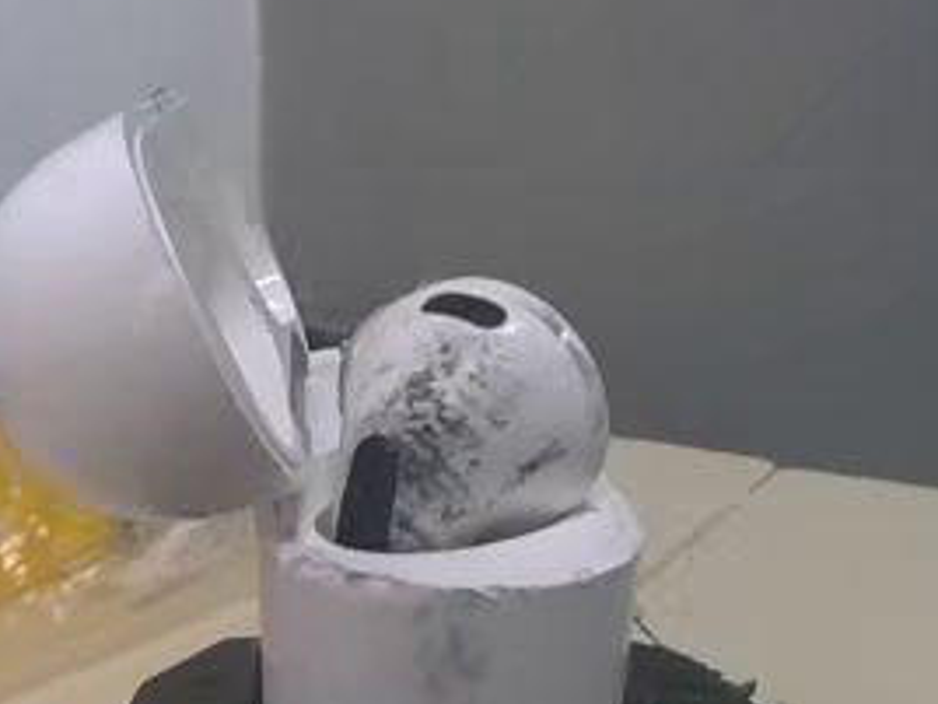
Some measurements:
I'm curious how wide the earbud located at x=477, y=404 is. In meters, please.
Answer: 0.014m
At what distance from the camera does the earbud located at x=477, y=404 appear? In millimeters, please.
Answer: 71mm
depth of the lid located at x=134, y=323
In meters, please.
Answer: 0.068m
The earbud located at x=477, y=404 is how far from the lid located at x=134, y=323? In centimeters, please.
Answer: 1.8cm
